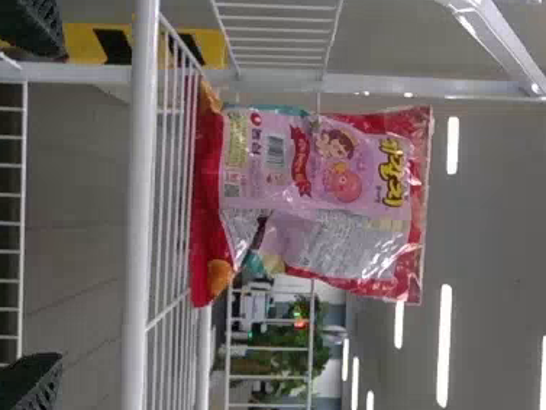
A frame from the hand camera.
distance from camera to the point at <371, 34>: 4.9 feet
est. distance the point at <530, 48> to the point at <354, 58>: 1.6 feet
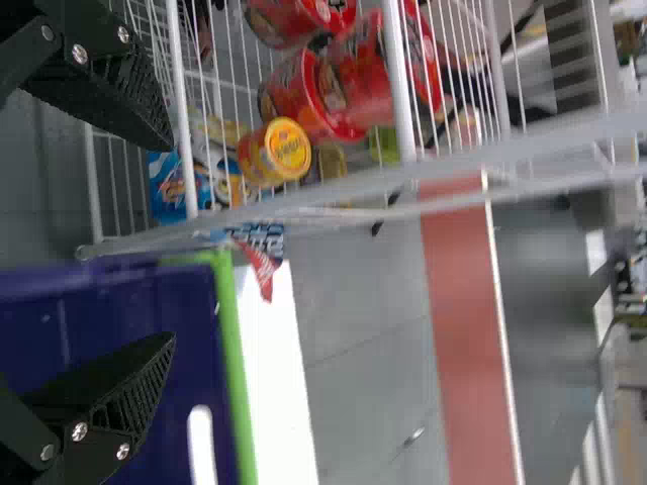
distance from camera to the point at <210, 312>: 1.0 feet
est. distance the point at <203, 262> to the point at <233, 398>: 0.4 feet
